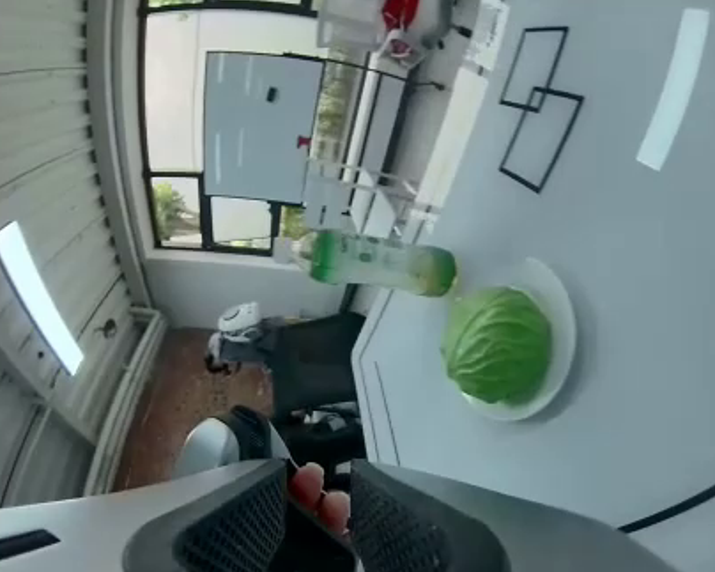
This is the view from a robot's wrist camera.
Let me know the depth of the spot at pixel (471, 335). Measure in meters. 0.20
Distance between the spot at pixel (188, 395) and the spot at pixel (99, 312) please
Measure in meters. 1.39
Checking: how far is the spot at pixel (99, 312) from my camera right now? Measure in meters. 2.05
